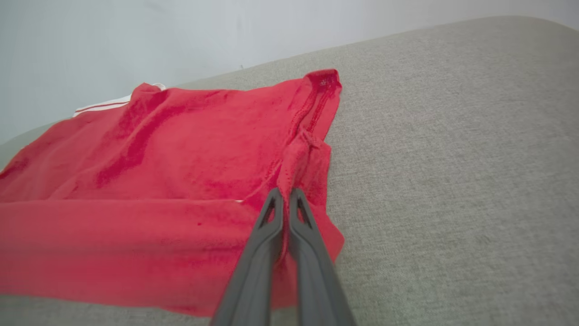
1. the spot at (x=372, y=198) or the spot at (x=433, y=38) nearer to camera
spot at (x=372, y=198)
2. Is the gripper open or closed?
Closed, or nearly so
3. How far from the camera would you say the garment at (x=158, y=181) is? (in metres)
0.167
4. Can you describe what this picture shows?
A gripper is at a piece of red fabric, partly folded, that lies on a grey surface with a pale wall behind it.
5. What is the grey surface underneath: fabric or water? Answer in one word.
Fabric
